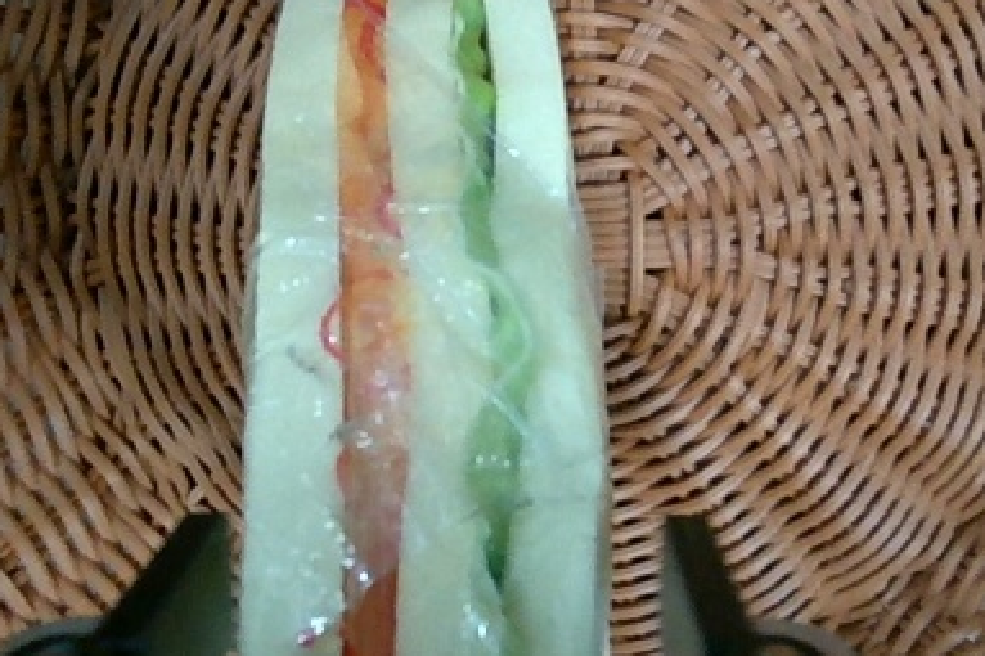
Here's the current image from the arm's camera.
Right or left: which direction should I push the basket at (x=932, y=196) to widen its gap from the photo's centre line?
right

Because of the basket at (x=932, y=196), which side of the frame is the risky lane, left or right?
right

